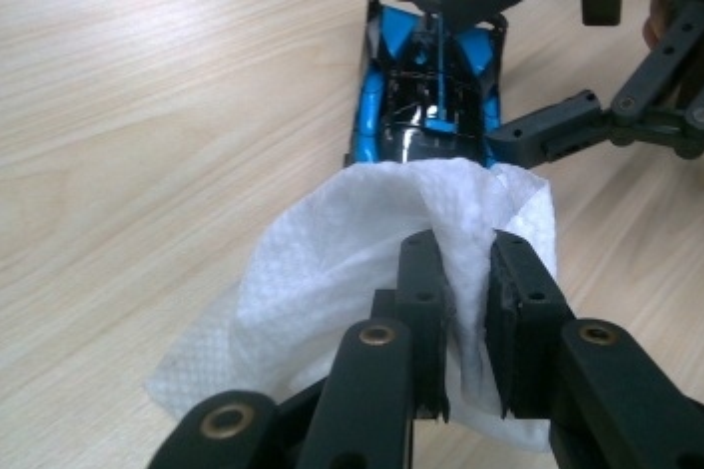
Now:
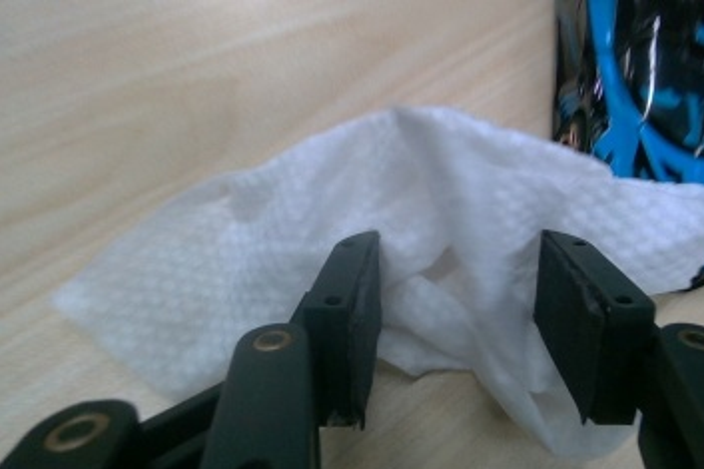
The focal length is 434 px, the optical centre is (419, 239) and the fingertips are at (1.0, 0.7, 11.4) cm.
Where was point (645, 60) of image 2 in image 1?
[398, 141]
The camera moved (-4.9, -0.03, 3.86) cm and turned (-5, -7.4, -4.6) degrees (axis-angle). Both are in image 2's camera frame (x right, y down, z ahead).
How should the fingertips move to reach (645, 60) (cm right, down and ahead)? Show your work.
In image 1: (398, 141)
Lens distortion: small
With the camera's turn undone = (398, 141) rotated by (5, 7.4, 4.6) degrees = (464, 101)
Parallax in x = 464 - 645 = -181 px
Pixels from centre = 464 - 419 = 45 px
Depth = (focal length * move right - pixels from centre * move ahead) / parallax = (434 * (-4.9) - 45 * 3.86) / (-181) = (-2126.6 - 173.7) / (-181) = -2300.3 / (-181) = 12.7 cm
Right of the camera = (x - centre x) * depth / focal length = (645 - 419) * 12.7 / 434 = 6.6 cm
Down from the camera = (y - centre y) * depth / focal length = (60 - 239) * 12.7 / 434 = -5.2 cm
Offset = (right, down, depth) - fingertips = (6.6, -5.2, 12.7) - (1.0, 0.7, 11.4) = (5.6, -5.9, 1.3) cm
Between the fingers? no
